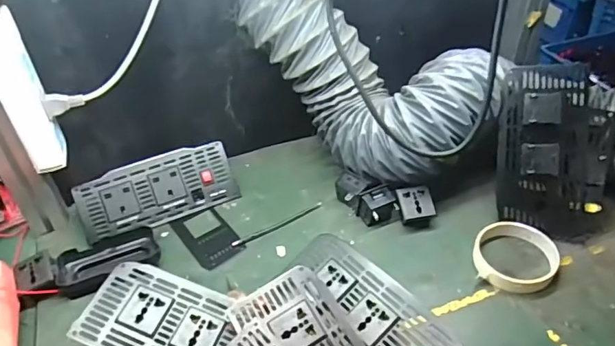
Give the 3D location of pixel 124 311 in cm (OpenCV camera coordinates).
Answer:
(-17.2, 13.0, 45.4)

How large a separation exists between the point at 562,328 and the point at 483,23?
42.2 cm

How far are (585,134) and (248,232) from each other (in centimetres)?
40.1

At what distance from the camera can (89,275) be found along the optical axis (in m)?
0.546

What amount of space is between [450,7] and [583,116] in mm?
240

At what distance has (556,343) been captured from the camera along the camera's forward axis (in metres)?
0.463

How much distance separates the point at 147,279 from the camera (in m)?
0.479

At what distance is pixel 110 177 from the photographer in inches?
23.45

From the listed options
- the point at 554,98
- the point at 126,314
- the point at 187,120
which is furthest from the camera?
the point at 187,120

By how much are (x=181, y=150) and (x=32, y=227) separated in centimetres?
20.1

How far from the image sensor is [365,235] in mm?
573

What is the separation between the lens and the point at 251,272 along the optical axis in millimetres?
541

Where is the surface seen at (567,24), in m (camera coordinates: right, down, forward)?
(1.160, -0.664, 2.209)

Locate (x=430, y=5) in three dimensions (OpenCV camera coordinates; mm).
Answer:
(169, -231, 677)

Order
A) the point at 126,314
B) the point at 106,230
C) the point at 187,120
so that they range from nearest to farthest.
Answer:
the point at 126,314 → the point at 106,230 → the point at 187,120

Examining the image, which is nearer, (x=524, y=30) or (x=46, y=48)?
(x=46, y=48)

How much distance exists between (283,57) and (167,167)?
0.657 feet

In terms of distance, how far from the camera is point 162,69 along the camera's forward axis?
59.1 cm

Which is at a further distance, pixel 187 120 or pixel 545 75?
pixel 187 120

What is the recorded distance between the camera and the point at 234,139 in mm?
706

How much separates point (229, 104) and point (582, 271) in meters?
0.469

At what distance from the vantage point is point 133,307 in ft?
1.500

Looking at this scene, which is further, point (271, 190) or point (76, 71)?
point (271, 190)
